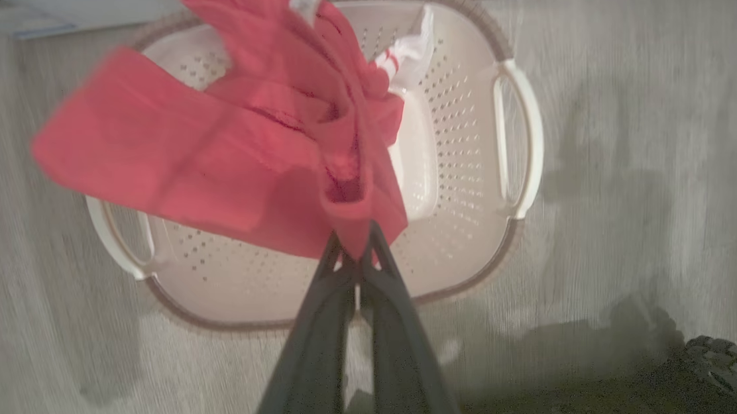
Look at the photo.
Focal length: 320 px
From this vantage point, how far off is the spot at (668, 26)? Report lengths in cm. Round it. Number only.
39

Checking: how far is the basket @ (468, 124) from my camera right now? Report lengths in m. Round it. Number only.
0.28

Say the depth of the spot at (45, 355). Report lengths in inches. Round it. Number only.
16

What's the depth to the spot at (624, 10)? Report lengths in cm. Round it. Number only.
39

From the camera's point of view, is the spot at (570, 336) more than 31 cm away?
Yes.

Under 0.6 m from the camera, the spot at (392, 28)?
Yes.

